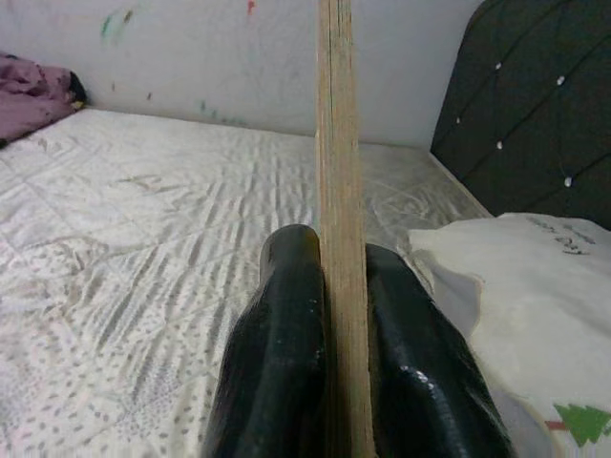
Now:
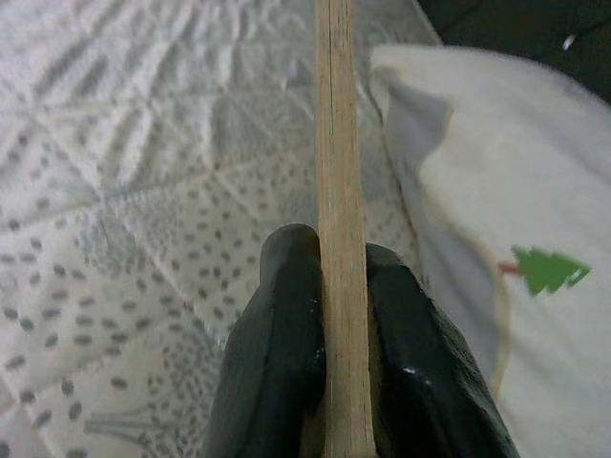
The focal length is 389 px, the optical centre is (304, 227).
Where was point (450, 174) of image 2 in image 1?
[492, 344]
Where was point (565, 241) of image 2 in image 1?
[592, 395]
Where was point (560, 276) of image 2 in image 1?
[597, 426]
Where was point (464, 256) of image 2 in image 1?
[521, 415]
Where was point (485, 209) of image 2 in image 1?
[525, 373]
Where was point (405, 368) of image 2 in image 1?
on the gripper
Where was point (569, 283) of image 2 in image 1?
[606, 432]
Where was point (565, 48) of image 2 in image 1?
[566, 189]
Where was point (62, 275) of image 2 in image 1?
out of view
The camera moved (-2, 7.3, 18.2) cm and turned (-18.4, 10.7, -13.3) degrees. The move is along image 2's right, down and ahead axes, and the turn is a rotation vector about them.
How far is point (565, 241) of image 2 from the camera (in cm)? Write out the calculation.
Same point in image 1: (592, 395)
Lens distortion: small
Without the rotation = (592, 395) rotated by (18.4, -10.7, 13.3) degrees = (449, 294)
Disparity in x = 449 − 565 = -116 px
Pixels from centre = 449 − 304 = 145 px
Depth = (focal length × move right − pixels from centre × move ahead) ÷ disparity = (389 × (-2) − 145 × 18.2) ÷ (-116) = (-778 − 2639) ÷ (-116) = -3417 ÷ (-116) = 29.5 cm
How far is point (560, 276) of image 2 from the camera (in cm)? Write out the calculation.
Same point in image 1: (597, 426)
Lens distortion: small
Without the rotation = (597, 426) rotated by (18.4, -10.7, 13.3) degrees = (443, 317)
Disparity in x = 443 − 560 = -117 px
Pixels from centre = 443 − 304 = 139 px
Depth = (focal length × move right − pixels from centre × move ahead) ÷ disparity = (389 × (-2) − 139 × 18.2) ÷ (-117) = (-778 − 2529.8) ÷ (-117) = -3307.8 ÷ (-117) = 28.3 cm
